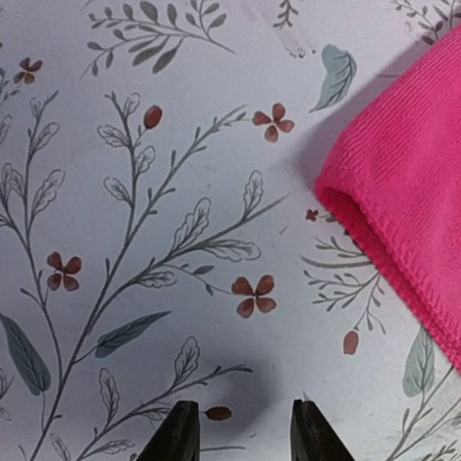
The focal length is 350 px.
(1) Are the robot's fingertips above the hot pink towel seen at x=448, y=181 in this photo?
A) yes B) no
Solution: B
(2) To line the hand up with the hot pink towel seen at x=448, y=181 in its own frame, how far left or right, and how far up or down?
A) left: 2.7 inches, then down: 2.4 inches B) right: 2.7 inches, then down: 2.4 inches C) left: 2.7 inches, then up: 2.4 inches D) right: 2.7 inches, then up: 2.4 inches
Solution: D
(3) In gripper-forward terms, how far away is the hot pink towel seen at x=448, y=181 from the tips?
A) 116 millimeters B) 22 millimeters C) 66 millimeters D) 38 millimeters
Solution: D
